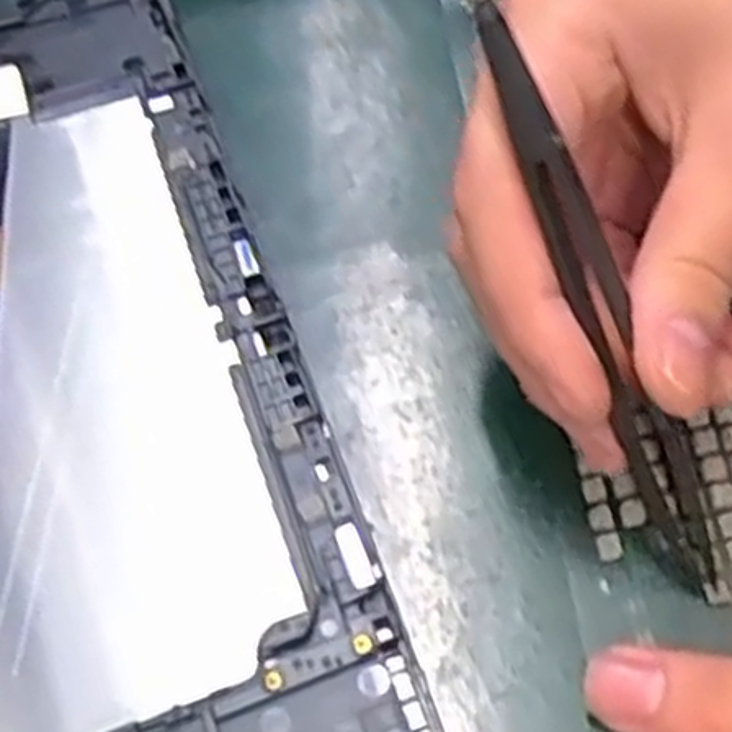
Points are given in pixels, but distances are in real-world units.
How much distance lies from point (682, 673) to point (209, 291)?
112 millimetres

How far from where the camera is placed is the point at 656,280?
7.78 inches

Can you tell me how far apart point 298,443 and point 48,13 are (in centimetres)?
13.6

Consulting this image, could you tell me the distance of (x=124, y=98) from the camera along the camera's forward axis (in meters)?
0.27

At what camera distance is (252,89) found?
29.8 cm

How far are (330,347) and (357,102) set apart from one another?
0.07m

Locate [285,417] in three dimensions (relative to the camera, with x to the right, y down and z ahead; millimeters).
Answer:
(-14, 9, 216)

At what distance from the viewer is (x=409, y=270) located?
10.29 inches

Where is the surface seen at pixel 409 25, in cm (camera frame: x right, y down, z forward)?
(1.2, -9.2, 30.9)

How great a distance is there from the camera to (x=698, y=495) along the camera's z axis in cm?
22.3

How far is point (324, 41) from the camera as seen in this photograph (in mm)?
307

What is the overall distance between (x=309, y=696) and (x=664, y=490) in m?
0.08

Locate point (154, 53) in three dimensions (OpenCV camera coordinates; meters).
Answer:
(-0.048, -0.072, 0.271)

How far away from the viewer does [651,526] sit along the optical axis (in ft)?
0.73

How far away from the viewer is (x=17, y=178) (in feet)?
0.83

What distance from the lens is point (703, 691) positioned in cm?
19.5

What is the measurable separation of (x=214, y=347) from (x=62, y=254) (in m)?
0.04
